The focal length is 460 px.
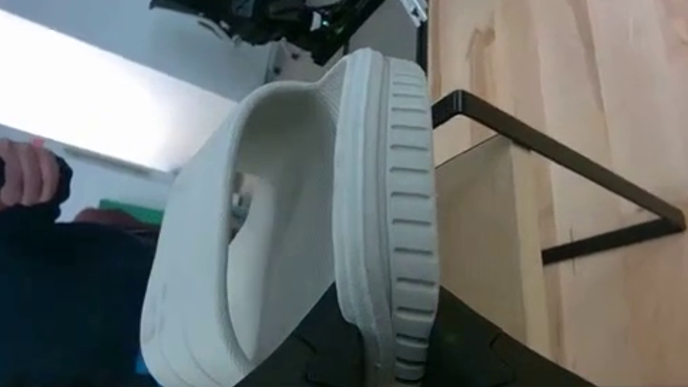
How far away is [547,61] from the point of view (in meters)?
0.39

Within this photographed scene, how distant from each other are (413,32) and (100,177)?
3508mm

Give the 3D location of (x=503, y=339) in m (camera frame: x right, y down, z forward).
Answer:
(0.025, 0.023, 0.072)

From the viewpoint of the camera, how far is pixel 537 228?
0.579 ft

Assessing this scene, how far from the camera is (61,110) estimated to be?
11.447 feet

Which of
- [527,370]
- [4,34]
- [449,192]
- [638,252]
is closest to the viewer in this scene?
[527,370]

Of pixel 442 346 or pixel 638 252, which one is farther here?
pixel 638 252

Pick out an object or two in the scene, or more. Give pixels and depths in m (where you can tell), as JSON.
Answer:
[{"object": "grey-green slide", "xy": [321, 204]}, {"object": "strap", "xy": [215, 231]}, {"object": "pale shelf panel", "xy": [486, 245], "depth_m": 0.184}]

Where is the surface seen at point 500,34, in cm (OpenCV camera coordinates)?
(15.0, -15.1, 44.6)

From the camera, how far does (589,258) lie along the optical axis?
0.986ft

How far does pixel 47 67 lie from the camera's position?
3.50 meters

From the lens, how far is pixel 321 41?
0.80 metres

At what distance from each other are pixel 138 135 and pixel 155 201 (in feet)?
1.81

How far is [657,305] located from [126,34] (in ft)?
13.96

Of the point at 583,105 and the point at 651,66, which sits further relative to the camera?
the point at 583,105

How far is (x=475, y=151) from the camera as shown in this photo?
0.20m

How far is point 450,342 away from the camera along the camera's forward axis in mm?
72

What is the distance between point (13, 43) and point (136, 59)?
0.82 metres
